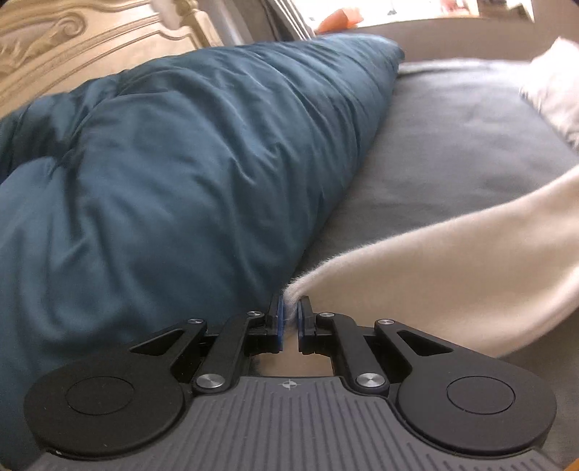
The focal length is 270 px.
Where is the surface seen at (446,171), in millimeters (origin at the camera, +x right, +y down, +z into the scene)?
(231, -102, 348)

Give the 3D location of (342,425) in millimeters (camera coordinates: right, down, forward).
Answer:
(11, 40, 49)

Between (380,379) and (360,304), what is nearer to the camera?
(380,379)

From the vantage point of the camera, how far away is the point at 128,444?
1.41 inches

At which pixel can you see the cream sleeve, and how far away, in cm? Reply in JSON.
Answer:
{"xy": [434, 275], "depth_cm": 17.4}

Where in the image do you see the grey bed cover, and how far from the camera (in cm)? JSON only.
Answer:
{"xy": [452, 145], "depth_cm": 37.9}

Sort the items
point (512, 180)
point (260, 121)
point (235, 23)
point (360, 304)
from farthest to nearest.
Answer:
1. point (235, 23)
2. point (512, 180)
3. point (260, 121)
4. point (360, 304)

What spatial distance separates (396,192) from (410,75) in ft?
1.873

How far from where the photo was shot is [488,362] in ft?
0.199

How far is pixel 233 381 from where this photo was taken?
65 mm

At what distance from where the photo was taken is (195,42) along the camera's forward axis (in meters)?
0.859

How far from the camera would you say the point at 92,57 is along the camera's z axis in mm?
525

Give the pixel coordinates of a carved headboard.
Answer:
(72, 44)

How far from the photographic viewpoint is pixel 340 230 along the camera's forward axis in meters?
0.347

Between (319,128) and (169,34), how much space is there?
95.4 cm

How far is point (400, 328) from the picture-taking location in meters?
0.093

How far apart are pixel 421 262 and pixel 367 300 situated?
4.8 centimetres

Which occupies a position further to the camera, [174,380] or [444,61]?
[444,61]

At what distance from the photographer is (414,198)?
335 millimetres

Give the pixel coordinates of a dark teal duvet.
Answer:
(163, 174)

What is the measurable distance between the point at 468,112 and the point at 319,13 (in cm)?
145.5
